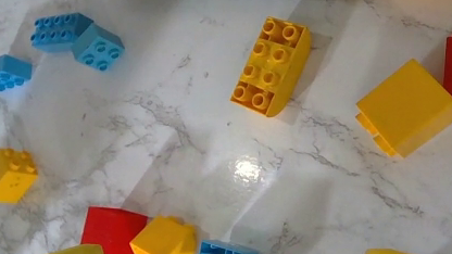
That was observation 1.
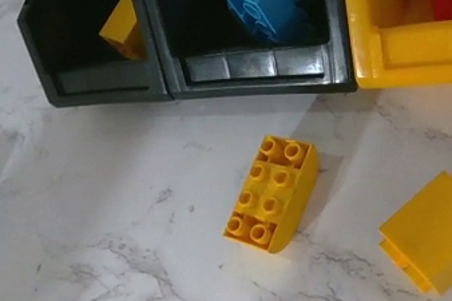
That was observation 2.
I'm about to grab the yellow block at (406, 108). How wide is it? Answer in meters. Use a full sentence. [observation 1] The span of the yellow block at (406, 108) from edge to edge is 0.043 m.
